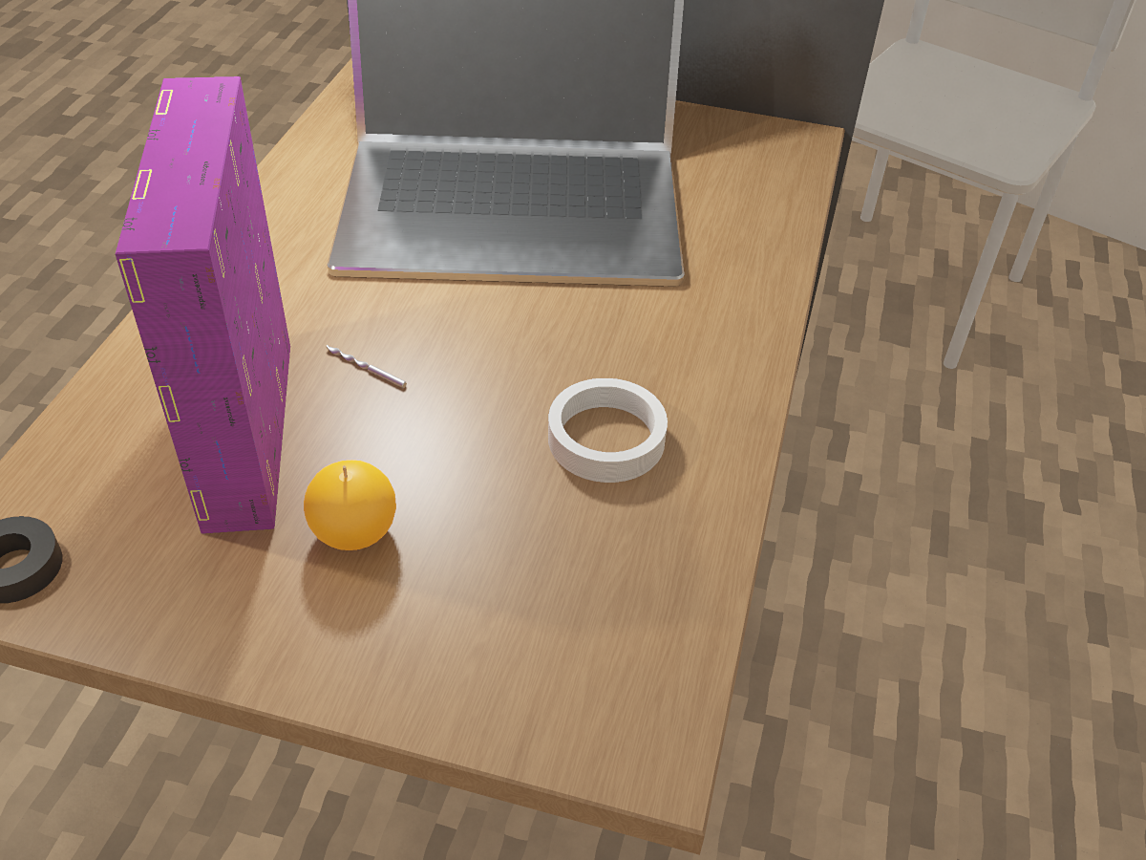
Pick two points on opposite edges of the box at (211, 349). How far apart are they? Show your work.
Physical size ≈ 32.5 cm
Edges: (162, 82), (245, 530)
Size in the image = √((245 − 162)² + (530 − 82)²) = 456 px
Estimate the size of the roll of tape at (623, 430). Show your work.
Physical size ≈ 9.4 cm
Edges: (548, 430), (666, 430)
Size in the image = 666 − 548 = 118 px
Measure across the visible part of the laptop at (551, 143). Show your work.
Physical size ≈ 33.6 cm
Edges: (358, 143), (671, 143)
Size in the image = 671 − 358 = 313 px
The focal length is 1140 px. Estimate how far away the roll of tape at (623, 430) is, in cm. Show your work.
Depth = focal length × physical size ÷ size in the image = 1140 × 9.4 ÷ 118 = 90.8 cm
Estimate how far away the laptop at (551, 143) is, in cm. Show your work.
Depth = focal length × physical size ÷ size in the image = 1140 × 33.6 ÷ 313 = 122.4 cm
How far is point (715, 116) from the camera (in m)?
1.309
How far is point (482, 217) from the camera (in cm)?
113.1
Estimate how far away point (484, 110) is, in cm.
120.4
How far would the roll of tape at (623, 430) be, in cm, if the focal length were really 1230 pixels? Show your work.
Depth = focal length × physical size ÷ size in the image = 1230 × 9.4 ÷ 118 = 98.0 cm
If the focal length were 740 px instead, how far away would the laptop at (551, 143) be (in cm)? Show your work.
Depth = focal length × physical size ÷ size in the image = 740 × 33.6 ÷ 313 = 79.4 cm
